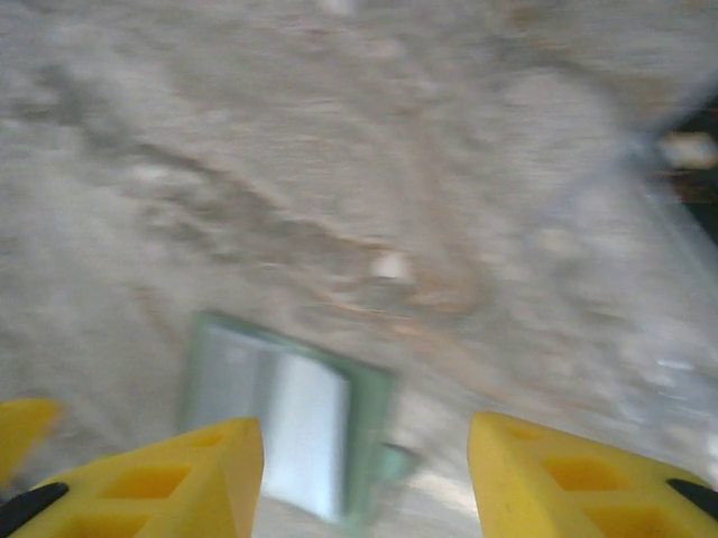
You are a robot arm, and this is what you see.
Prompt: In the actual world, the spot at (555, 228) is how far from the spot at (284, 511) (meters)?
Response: around 0.247 m

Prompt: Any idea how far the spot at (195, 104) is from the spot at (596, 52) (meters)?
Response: around 0.270 m

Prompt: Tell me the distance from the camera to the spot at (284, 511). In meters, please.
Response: around 0.291 m

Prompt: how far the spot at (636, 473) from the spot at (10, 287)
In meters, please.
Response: around 0.544 m

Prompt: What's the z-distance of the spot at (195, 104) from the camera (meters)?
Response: around 0.332 m

